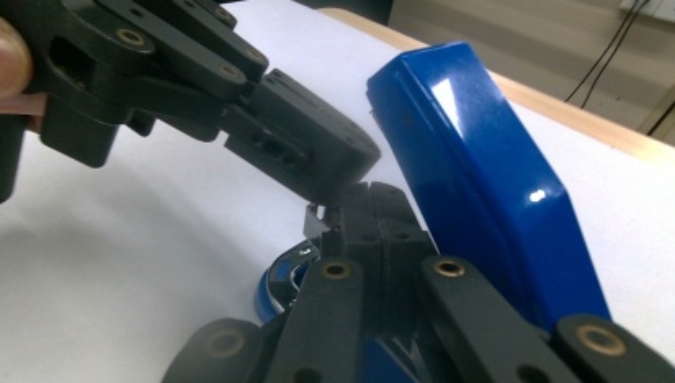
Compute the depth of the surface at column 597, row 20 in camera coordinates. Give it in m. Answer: 1.051
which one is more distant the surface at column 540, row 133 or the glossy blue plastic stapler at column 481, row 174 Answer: surface at column 540, row 133
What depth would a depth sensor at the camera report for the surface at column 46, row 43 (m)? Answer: 0.073
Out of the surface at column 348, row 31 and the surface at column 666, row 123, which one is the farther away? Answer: surface at column 666, row 123
